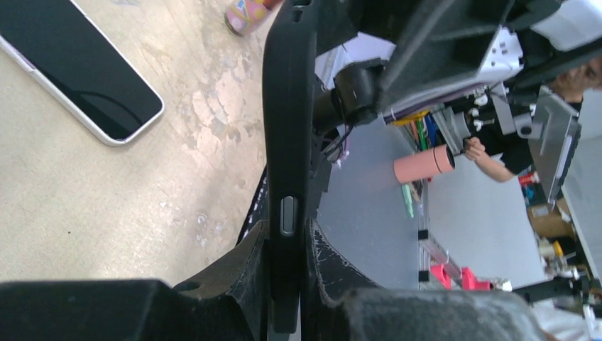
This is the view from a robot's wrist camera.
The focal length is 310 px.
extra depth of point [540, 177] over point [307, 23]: 58.4 cm
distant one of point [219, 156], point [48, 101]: Point [219, 156]
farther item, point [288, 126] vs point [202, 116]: Point [202, 116]
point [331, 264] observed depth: 8.8 cm
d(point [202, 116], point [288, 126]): 30.9 cm
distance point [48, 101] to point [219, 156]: 16.7 cm
